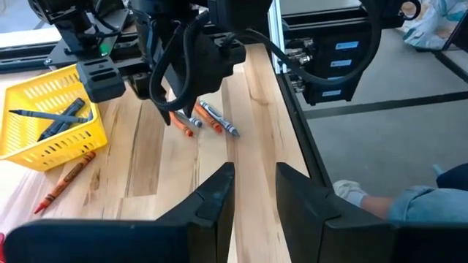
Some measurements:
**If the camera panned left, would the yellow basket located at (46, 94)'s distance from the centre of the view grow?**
no

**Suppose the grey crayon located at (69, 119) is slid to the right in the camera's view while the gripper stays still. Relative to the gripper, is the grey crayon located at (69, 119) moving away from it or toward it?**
toward it

